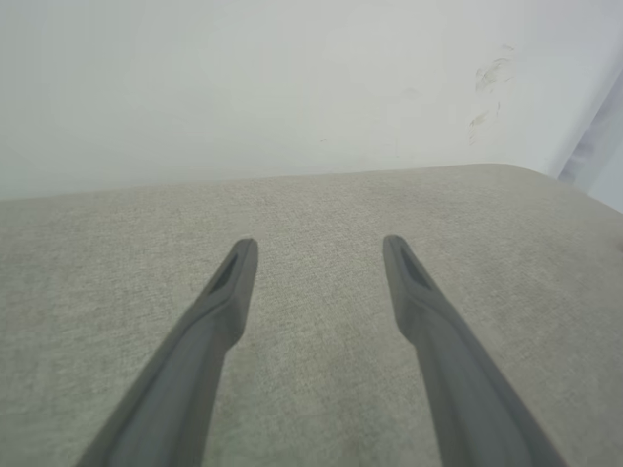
From the camera's point of view, is the white wall at (247, 96) or the spot at (207, 257) farther away?
the white wall at (247, 96)

From the camera's point of view, is the spot at (315, 97) or the spot at (53, 247) farther away?
the spot at (315, 97)

From the camera's point of view, is the spot at (537, 326) or the spot at (463, 183) farther away?
the spot at (463, 183)

From the camera's point of view, is the spot at (283, 259) or the spot at (307, 130) farther away?
the spot at (307, 130)

Between the white wall at (247, 96) and the spot at (463, 183), what's the distance (millimetres)? A rough figure will do.
319 mm

Distance of the spot at (537, 326) relative to the spot at (53, 247) (millimetres)? A rough figure will do.
317 mm

